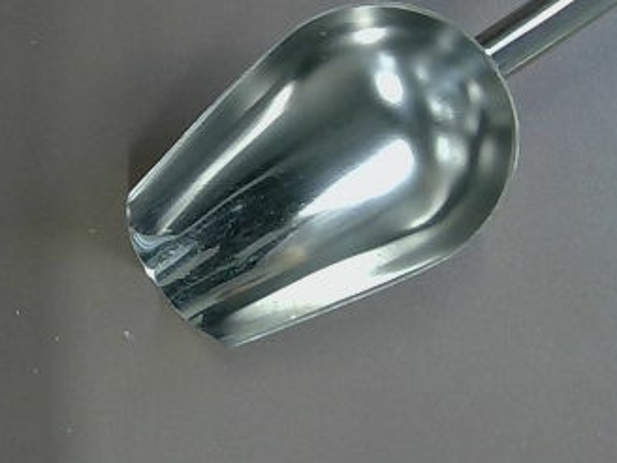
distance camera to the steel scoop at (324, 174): 0.318m
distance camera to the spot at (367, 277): 0.322m
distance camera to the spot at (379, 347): 0.355m
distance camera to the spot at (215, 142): 0.312m
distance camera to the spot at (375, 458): 0.358m
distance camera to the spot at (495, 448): 0.365m
